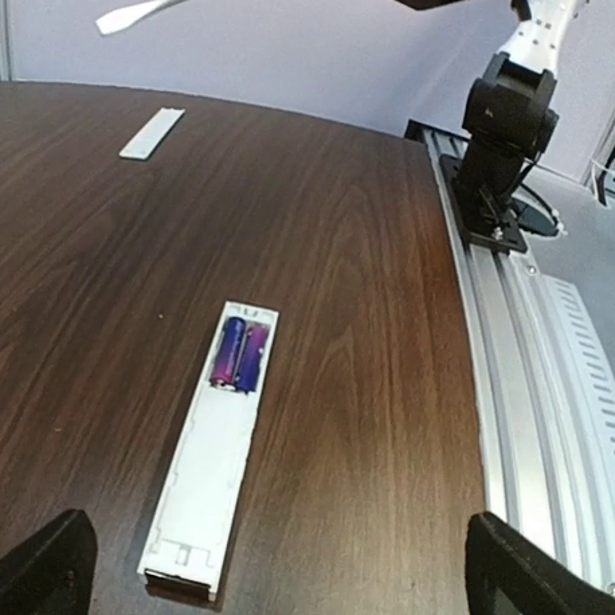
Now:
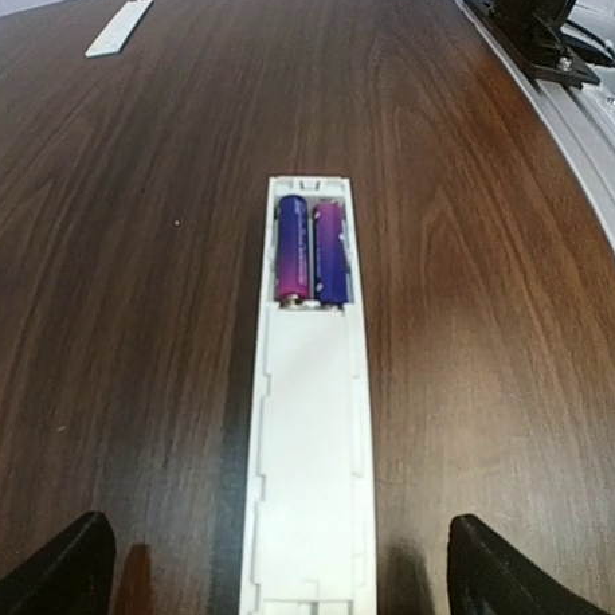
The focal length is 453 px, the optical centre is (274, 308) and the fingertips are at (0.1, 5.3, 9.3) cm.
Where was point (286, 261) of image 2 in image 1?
[221, 359]
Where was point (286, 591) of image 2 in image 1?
[175, 536]
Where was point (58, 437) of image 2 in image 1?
[55, 434]
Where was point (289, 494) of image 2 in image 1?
[189, 486]
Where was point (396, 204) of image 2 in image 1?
[313, 333]
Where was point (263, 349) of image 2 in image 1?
[194, 407]
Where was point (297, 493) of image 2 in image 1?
[193, 487]
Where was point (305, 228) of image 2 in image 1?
[239, 341]
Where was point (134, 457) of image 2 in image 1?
[102, 457]
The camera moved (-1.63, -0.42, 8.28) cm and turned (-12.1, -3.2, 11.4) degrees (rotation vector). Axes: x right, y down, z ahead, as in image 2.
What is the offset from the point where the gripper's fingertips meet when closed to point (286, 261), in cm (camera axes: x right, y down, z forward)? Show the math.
Same point in image 1: (221, 359)
Lens distortion: small
Corrected for the turn = (221, 359) rotated by (12.1, 3.2, -11.4) degrees = (248, 270)
Disparity in x = 248 - 286 = -38 px
Pixels from centre = 248 - 274 = -26 px
Depth = (focal length * move right - pixels from centre * move ahead) / disparity = (453 * (-1.63) - (-26) * 8.28) / (-38) = (-738.39 - (-215.28)) / (-38) = -523.11 / (-38) = 13.8 cm
Right of the camera = (x - centre x) * depth / focal length = (286 - 274) * 13.8 / 453 = 0.4 cm
Down from the camera = (y - centre y) * depth / focal length = (261 - 308) * 13.8 / 453 = -1.4 cm
From the fingertips = (right, down, depth) - fingertips = (0.4, -1.4, 13.8) - (0.1, 5.3, 9.3) = (0.3, -6.7, 4.5) cm
Is that point where the fingertips would close? no
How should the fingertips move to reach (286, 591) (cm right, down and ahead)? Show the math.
Same point in image 1: (175, 536)
Lens distortion: large, but it mostly cancels out here
Corrected for the turn = (175, 536) rotated by (12.1, 3.2, -11.4) degrees = (242, 436)
Disparity in y = 436 - 591 = -155 px
Pixels from centre = 436 - 308 = 128 px
Depth = (focal length * move down - pixels from centre * move ahead) / disparity = (453 * (-0.42) - 128 * 8.28) / (-155) = (-190.26 - 1059.84) / (-155) = -1250.1 / (-155) = 8.1 cm
Right of the camera ~ 0.3 cm
Down from the camera ~ 5.8 cm
From the fingertips = (right, down, depth) - fingertips = (0.3, 5.8, 8.1) - (0.1, 5.3, 9.3) = (0.2, 0.5, -1.2) cm
Is that point where the fingertips would close? yes
